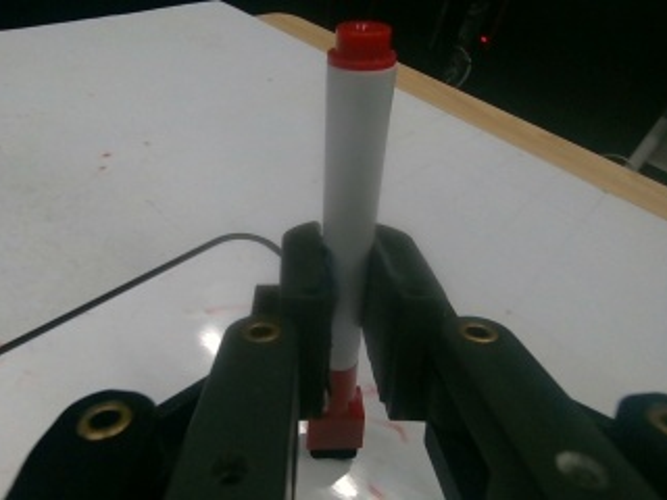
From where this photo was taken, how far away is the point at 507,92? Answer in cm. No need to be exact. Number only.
171
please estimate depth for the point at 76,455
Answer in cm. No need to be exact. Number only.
5
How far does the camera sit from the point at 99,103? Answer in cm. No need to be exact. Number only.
27
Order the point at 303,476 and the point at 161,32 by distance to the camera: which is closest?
point at 303,476
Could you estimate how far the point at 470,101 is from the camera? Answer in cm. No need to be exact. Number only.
43
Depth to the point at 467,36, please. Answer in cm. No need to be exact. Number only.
165
